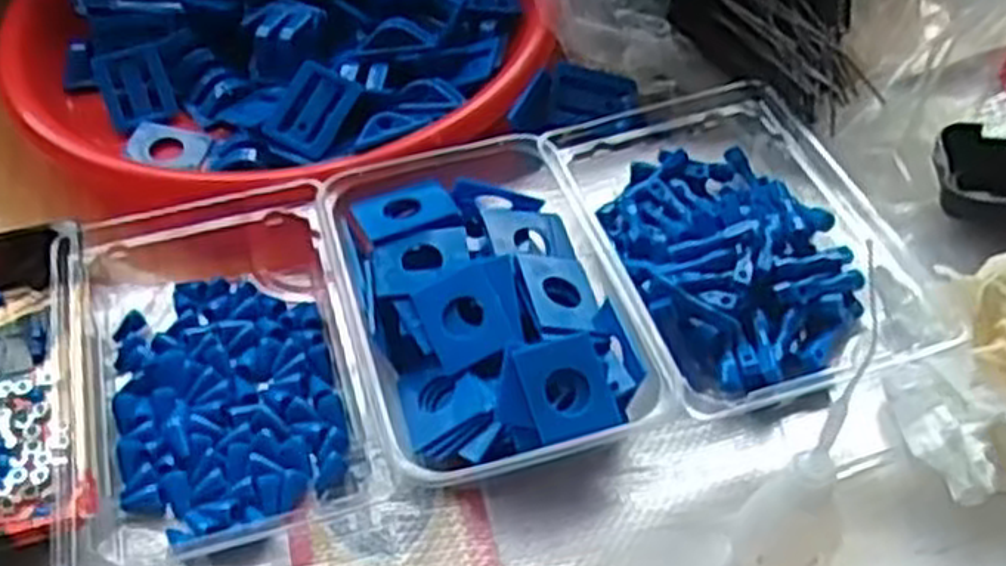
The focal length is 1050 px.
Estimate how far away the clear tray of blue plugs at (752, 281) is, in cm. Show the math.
Endpoints: (670, 99), (826, 388)
True size: about 14.7 cm
Apparent size = sqrt((826 - 670)^2 + (388 - 99)^2) = 328 px
Depth = focal length * true size / apparent size = 1050 * 14.7 / 328 = 47.1 cm
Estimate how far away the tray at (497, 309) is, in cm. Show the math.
Endpoints: (434, 153), (546, 461)
True size: about 13.8 cm
Apparent size = sqrt((546 - 434)^2 + (461 - 153)^2) = 328 px
Depth = focal length * true size / apparent size = 1050 * 13.8 / 328 = 44.2 cm
